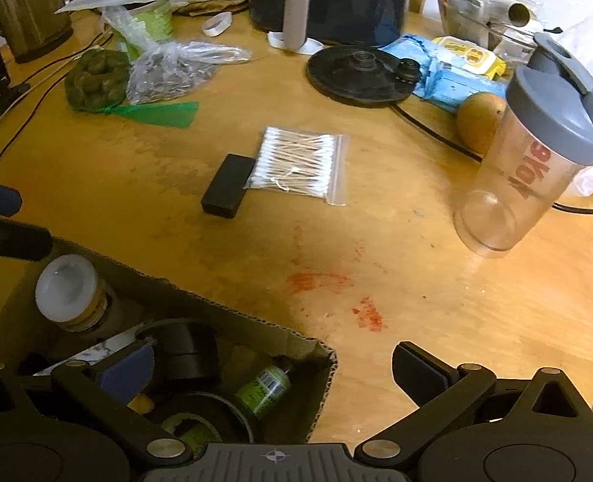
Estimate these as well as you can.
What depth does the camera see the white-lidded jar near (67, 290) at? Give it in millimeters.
Around 218 mm.
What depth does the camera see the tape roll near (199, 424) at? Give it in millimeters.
Around 200 mm.
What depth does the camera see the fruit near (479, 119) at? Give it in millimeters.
Around 352 mm.
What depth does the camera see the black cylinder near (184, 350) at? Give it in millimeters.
Around 213 mm.
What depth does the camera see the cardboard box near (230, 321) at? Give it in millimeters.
Around 218 mm.
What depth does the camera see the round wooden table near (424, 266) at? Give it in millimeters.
Around 309 mm.
